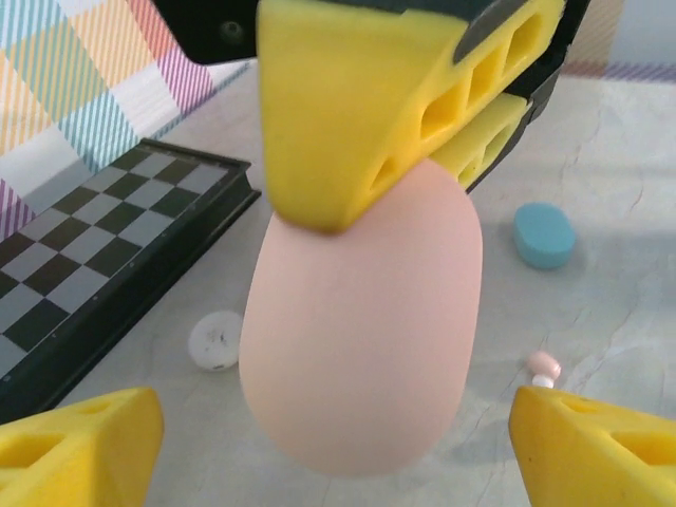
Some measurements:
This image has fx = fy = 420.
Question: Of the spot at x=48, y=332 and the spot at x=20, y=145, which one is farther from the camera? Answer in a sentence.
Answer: Out of the spot at x=20, y=145 and the spot at x=48, y=332, the one further from the camera is the spot at x=20, y=145.

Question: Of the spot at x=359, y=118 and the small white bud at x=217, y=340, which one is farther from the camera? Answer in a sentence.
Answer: Out of the small white bud at x=217, y=340 and the spot at x=359, y=118, the one further from the camera is the small white bud at x=217, y=340.

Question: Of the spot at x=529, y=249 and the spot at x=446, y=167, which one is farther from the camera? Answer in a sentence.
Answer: Out of the spot at x=446, y=167 and the spot at x=529, y=249, the one further from the camera is the spot at x=529, y=249.

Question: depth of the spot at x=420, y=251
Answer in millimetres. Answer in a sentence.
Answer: The distance between the lens and the spot at x=420, y=251 is 69 mm.

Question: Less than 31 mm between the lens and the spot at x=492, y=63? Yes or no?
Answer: no

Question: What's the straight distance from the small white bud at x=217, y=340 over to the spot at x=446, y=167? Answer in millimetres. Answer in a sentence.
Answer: The distance separating the small white bud at x=217, y=340 and the spot at x=446, y=167 is roughly 271 mm.

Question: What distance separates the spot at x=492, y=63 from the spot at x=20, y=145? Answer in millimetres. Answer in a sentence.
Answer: distance from the spot at x=492, y=63 to the spot at x=20, y=145 is roughly 577 mm

